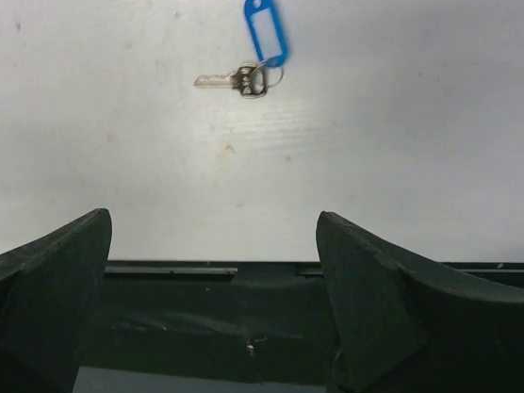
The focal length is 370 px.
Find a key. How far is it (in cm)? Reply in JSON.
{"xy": [248, 78], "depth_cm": 26.2}
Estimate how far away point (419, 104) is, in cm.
24.2
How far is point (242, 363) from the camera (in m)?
0.38
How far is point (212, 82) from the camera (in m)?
0.27
